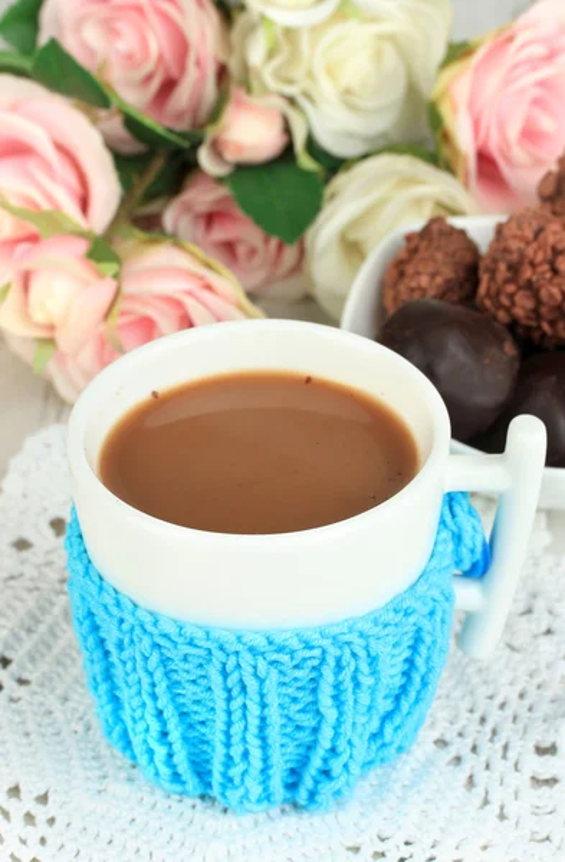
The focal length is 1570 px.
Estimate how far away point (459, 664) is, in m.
0.399
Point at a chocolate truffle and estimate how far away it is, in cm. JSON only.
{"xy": [457, 358], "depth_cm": 43.3}
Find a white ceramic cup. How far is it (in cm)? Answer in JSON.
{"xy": [315, 553], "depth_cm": 31.7}
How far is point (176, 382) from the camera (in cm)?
37.3
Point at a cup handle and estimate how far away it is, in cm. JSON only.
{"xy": [506, 527], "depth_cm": 35.2}
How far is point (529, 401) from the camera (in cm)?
43.8
